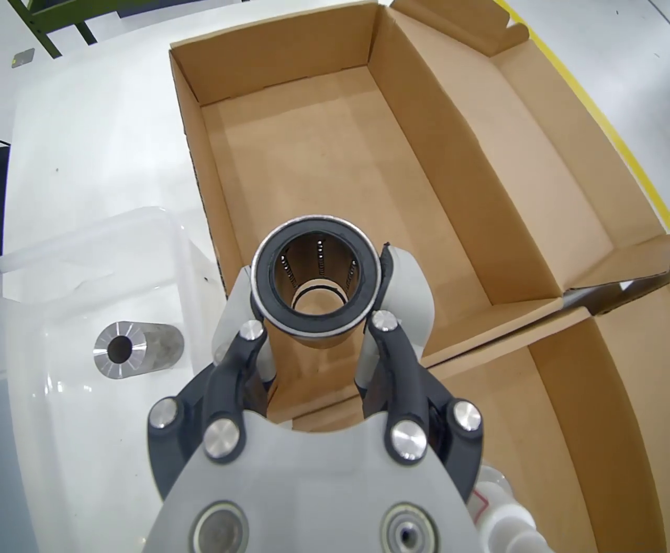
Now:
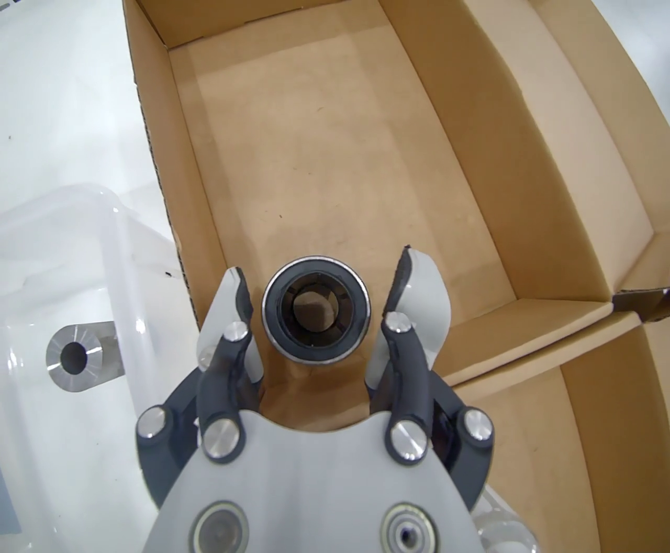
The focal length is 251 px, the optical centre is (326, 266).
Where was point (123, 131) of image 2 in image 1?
[161, 170]
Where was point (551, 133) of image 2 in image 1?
[503, 170]
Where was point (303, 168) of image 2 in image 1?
[310, 200]
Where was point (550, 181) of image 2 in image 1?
[504, 206]
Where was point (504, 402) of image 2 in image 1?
[488, 396]
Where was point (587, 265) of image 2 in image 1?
[539, 269]
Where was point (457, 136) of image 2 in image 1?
[433, 174]
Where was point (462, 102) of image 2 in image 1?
[435, 148]
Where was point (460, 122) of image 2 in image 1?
[435, 164]
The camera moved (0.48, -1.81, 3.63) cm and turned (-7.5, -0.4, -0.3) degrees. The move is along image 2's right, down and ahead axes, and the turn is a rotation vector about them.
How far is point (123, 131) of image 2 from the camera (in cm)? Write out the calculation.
Match in image 1: (161, 170)
Lens distortion: too large to triangulate
Depth by eye ≈ 20.5 cm
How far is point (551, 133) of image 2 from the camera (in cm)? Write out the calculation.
Match in image 1: (503, 170)
Lens distortion: too large to triangulate
Depth by eye ≈ 13.5 cm
